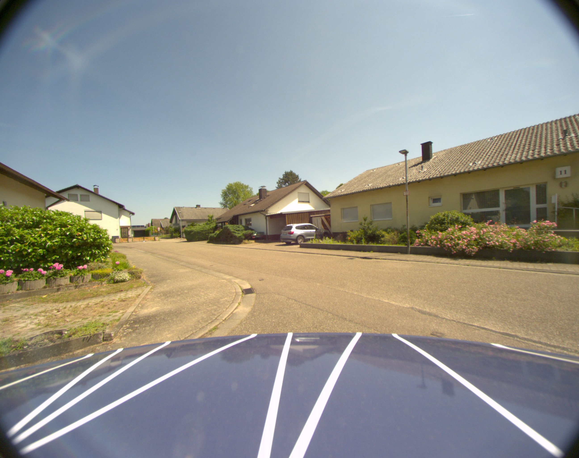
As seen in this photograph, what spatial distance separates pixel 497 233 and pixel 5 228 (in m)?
15.1

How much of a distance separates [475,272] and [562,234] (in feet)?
13.1

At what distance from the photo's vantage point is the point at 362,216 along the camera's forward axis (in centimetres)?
1611

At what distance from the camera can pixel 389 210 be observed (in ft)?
47.8

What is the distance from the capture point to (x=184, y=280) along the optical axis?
274 inches

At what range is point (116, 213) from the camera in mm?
34994

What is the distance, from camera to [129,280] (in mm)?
6302

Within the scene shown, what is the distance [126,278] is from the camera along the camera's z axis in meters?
6.27

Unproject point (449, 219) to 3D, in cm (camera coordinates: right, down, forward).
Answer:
(741, -56, 950)

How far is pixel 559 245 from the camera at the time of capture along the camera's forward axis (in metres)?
6.90

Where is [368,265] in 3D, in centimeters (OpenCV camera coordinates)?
(308, 133, 801)

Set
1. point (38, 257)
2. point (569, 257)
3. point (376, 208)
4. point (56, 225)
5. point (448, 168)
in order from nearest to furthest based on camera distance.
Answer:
point (38, 257) < point (56, 225) < point (569, 257) < point (448, 168) < point (376, 208)

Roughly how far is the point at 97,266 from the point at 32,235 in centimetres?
158

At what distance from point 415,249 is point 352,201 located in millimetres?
8090

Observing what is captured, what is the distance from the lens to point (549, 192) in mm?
8842

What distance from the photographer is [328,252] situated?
40.1ft

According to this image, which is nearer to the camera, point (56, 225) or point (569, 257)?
point (56, 225)

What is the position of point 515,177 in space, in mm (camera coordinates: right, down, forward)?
(10623, -2546, 9601)

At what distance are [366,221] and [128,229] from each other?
4490cm

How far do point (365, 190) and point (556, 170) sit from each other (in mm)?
8564

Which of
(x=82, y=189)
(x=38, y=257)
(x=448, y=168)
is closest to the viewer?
(x=38, y=257)

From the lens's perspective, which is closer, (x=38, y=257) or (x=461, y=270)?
(x=38, y=257)

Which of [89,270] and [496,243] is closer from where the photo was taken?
[89,270]
